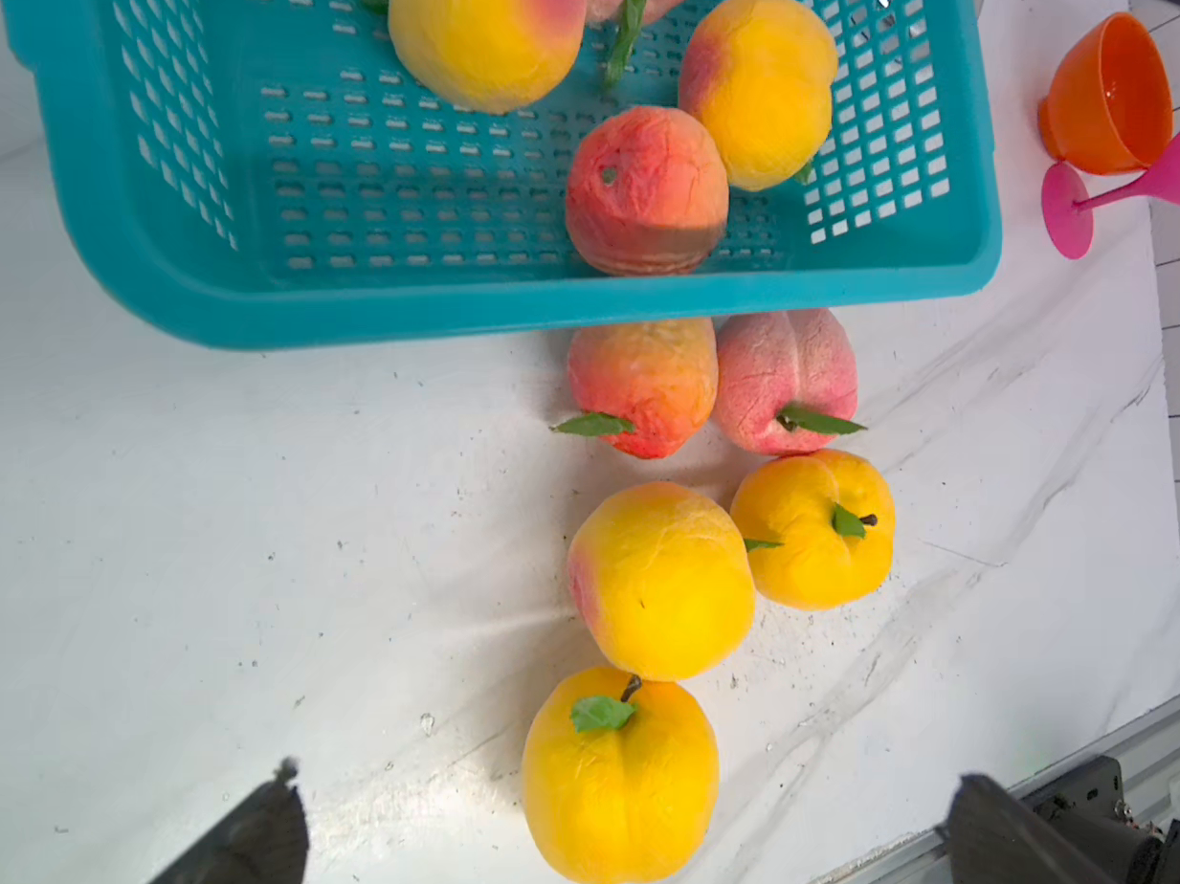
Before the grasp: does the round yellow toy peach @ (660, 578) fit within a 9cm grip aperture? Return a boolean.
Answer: true
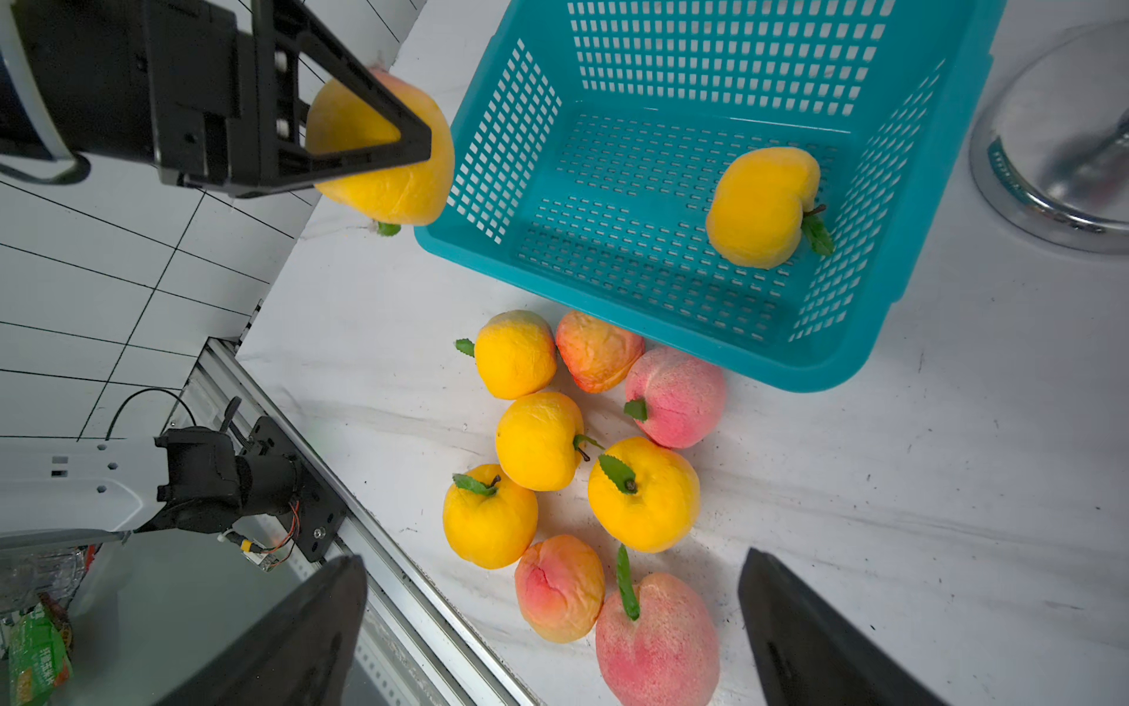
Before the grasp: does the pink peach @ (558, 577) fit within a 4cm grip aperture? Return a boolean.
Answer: false
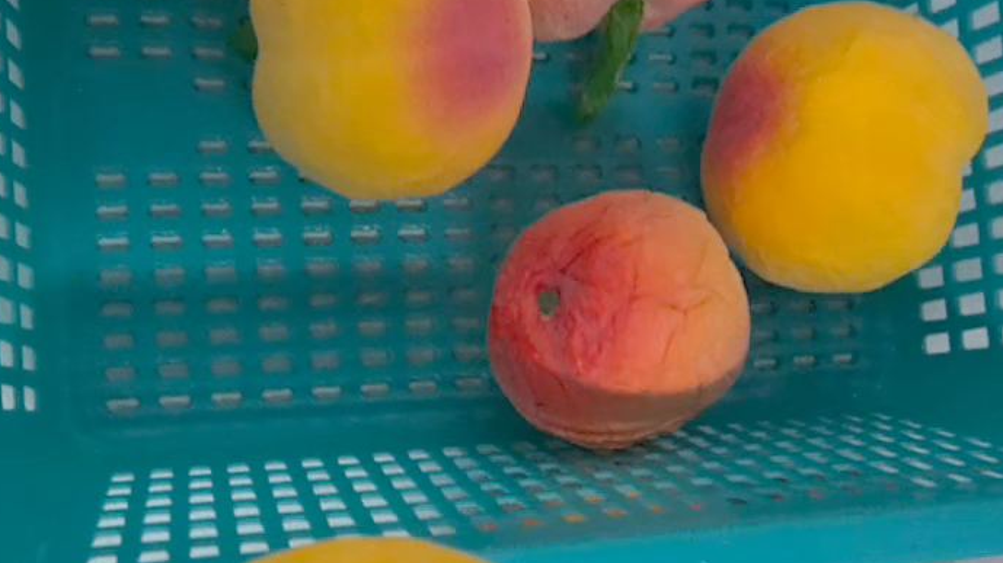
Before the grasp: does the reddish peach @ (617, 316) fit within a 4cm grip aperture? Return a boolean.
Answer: false
